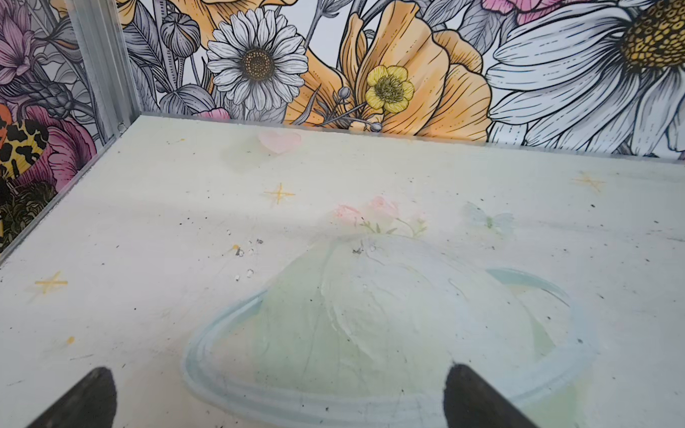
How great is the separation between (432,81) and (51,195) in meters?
0.462

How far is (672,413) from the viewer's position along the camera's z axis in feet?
0.781

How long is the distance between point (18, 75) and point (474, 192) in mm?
460

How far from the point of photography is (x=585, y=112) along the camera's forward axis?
0.463m

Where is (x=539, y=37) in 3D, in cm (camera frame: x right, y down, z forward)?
(20.8, -18.1, 40.5)

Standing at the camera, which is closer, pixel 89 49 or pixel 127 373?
pixel 127 373

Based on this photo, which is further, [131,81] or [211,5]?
[131,81]

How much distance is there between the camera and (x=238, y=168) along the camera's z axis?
1.134ft

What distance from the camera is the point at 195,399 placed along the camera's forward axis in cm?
18.8

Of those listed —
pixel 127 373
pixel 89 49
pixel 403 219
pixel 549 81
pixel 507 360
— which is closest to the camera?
pixel 127 373

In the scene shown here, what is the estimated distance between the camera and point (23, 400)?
6.60 inches

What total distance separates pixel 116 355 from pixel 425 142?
0.372 metres

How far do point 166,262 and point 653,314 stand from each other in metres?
0.358

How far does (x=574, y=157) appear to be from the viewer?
0.443 meters

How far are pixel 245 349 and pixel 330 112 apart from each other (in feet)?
1.055

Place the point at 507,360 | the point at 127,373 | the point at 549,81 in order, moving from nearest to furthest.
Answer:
the point at 127,373
the point at 507,360
the point at 549,81

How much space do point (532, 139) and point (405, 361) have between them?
14.60 inches

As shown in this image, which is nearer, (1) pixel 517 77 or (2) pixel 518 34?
(2) pixel 518 34

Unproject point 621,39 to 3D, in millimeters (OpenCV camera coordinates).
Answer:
(289, -175, 411)

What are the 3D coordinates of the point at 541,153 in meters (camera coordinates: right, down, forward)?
(0.226, -0.068, 0.443)

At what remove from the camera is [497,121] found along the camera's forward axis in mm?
467

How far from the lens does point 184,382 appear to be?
19.2cm

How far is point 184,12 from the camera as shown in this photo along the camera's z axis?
0.369 metres
